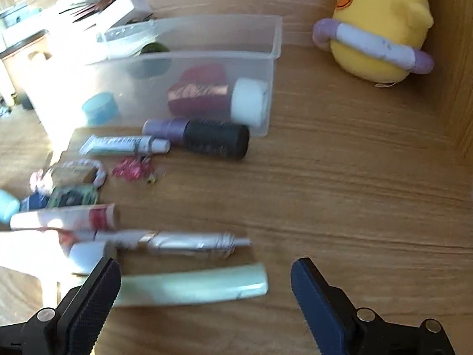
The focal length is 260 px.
farther object (the pale green tube at x=191, y=287 | the small white tube at x=124, y=145)	the small white tube
the black cap at x=201, y=135 overall length	0.05m
dist the black cap at x=201, y=135 to the yellow plush chick at x=377, y=29	0.23m
